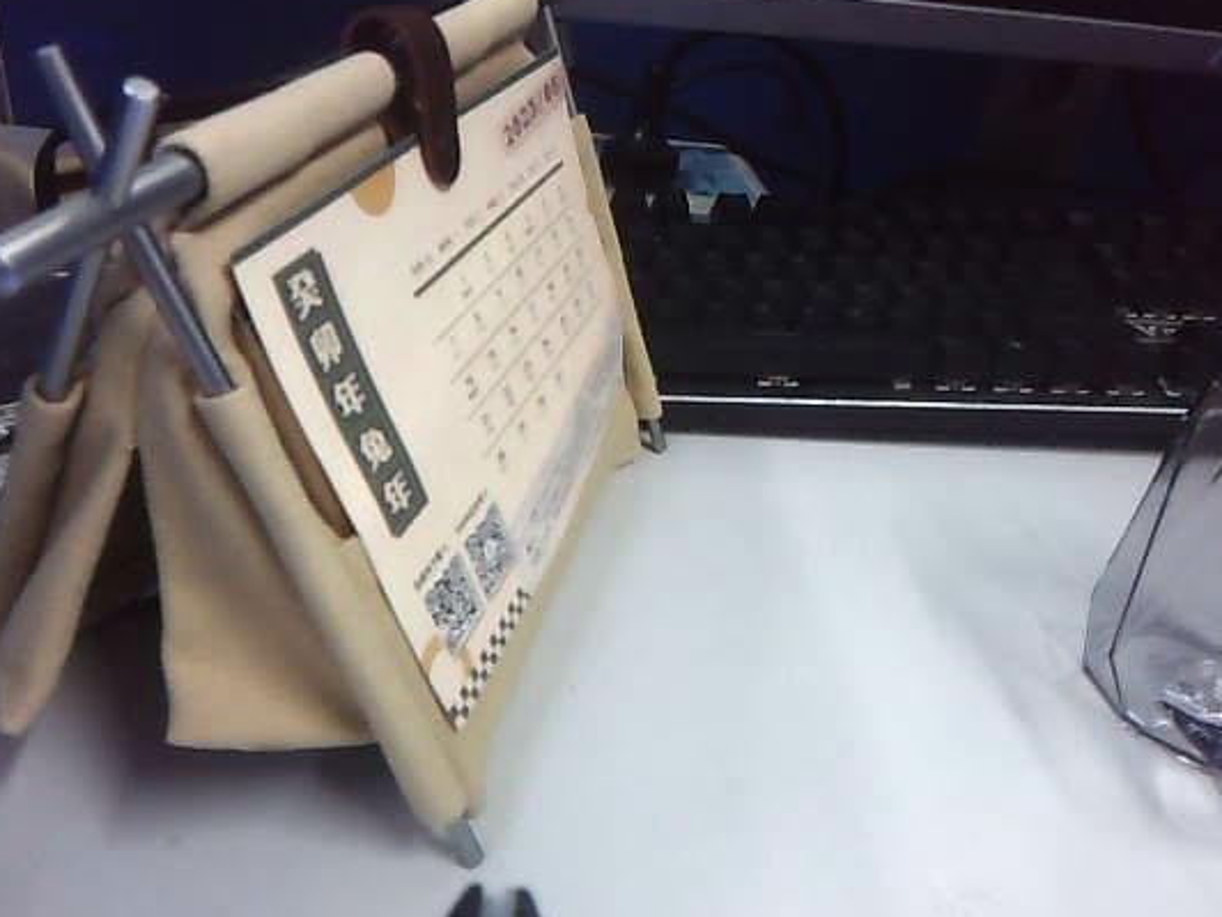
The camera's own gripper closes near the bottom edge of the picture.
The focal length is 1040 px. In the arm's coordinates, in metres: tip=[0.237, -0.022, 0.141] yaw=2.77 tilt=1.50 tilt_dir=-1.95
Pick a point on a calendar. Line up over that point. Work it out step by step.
Calendar: pixel (453, 391)
Where the gripper would land: below the picture
Error right in the picture ≈ -0.023 m
Error up in the picture ≈ 0.159 m
Picture right, in the arm's axes = (cos(yaw), sin(yaw)) = (cos(2.77), sin(2.77)) = (-0.932, 0.363)
Picture up, in the arm's axes = (-sin(yaw), cos(yaw)) = (-0.363, -0.932)
Move = error right × picture right + error up × picture up = -0.023 × (-0.932, 0.363) + 0.159 × (-0.363, -0.932) = (-0.036, -0.157) m
Target = tip + move = (0.237, -0.022) + (-0.036, -0.157) = (0.201, -0.179) m
Distance to move = √((-0.036)² + (-0.157)²) = 0.161 m
Lined up before the move (within 0.02 m)? 0.161 ≥ 0.02, so no
